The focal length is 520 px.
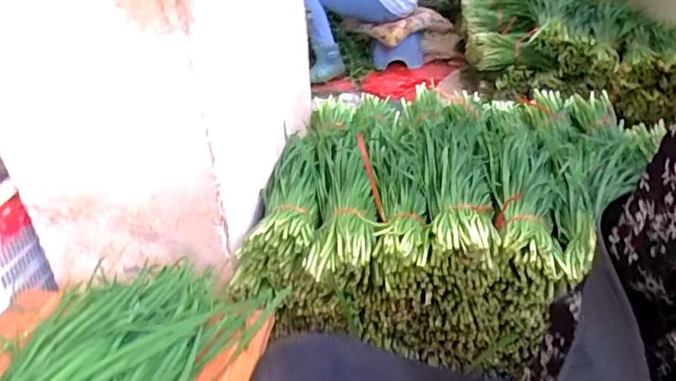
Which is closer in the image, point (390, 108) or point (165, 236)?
point (165, 236)

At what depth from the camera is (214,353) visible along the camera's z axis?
679 millimetres

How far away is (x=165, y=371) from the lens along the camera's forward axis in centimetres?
62.6

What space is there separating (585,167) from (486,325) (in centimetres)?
44.1

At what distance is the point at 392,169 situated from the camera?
1054mm

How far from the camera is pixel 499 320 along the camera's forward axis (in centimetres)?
87.8

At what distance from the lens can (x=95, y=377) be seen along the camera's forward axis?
58.1 cm

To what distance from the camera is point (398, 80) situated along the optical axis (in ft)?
6.902

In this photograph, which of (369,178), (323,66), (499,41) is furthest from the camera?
(323,66)

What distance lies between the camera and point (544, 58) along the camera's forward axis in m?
1.782

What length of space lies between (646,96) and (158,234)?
157.1cm

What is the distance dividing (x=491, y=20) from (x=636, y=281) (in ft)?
6.387

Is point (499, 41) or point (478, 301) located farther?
point (499, 41)

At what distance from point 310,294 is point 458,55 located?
1670 mm

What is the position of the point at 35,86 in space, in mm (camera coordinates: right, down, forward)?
(-486, -168, 839)

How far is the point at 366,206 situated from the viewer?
967 millimetres

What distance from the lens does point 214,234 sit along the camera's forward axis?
0.883 meters

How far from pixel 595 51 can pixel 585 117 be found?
0.607 meters

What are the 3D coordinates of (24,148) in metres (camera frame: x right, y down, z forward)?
(-0.530, -0.072, 0.884)

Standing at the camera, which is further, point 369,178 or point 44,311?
point 369,178

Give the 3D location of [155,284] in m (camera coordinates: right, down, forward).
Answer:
(-0.255, 0.131, 0.729)

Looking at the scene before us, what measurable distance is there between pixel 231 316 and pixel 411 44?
1.764 m

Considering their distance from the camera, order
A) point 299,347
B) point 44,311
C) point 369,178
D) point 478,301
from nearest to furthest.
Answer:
point 299,347 → point 44,311 → point 478,301 → point 369,178
